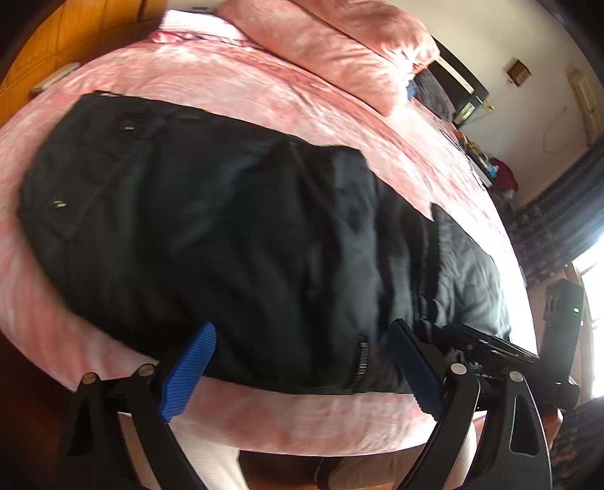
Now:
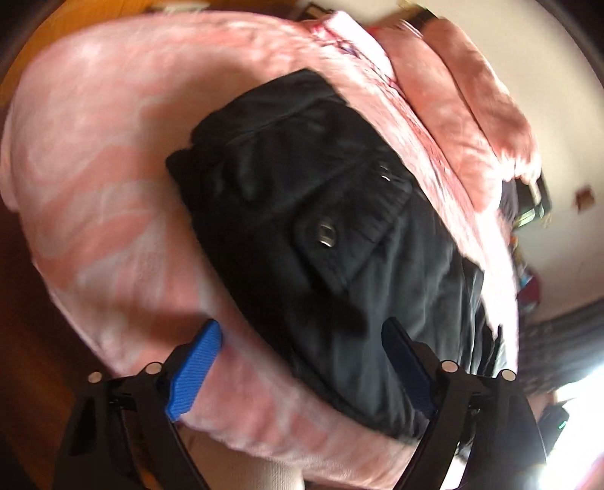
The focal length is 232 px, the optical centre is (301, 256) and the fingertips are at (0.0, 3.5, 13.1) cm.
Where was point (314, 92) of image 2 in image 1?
[81, 109]
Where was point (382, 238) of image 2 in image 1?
[115, 176]
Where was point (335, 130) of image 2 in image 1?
[85, 126]
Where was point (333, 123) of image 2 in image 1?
[85, 122]
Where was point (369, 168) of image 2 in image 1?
[111, 131]
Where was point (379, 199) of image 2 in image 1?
[119, 147]
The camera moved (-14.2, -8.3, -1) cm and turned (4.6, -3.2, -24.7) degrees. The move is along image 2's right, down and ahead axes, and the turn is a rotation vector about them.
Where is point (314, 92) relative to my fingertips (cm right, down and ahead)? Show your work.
Match in image 1: (81, 109)
Lens distortion: too large to triangulate
Depth ≈ 14.7 cm
Right of the camera ≈ 1.0 cm
Down from the camera ≈ -12.7 cm
From the fingertips = (right, down, depth) - fingertips = (1.0, -12.7, 14.7) - (0.0, 3.5, 13.1) = (1.0, -16.2, 1.6) cm
Is that point where the fingertips would close? no
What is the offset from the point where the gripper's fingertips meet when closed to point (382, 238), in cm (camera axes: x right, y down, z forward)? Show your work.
Match in image 1: (115, 176)
Lens distortion: too large to triangulate
Depth ≈ 13.7 cm
Right of the camera ≈ 5.0 cm
Down from the camera ≈ -1.1 cm
From the fingertips = (right, down, depth) - fingertips = (5.0, -1.1, 13.7) - (0.0, 3.5, 13.1) = (5.0, -4.6, 0.6) cm
Is that point where the fingertips would close? no
